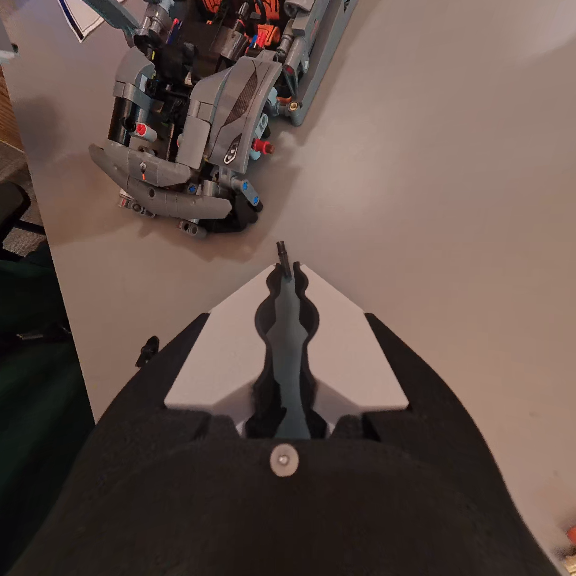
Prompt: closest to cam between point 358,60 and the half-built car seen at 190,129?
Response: the half-built car seen at 190,129

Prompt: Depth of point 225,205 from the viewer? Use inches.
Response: about 5.4 in

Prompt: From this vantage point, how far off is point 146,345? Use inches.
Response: about 6.6 in

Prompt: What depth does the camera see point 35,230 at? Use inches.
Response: about 31.6 in

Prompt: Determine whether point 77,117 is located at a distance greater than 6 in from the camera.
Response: yes

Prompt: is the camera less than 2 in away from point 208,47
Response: no

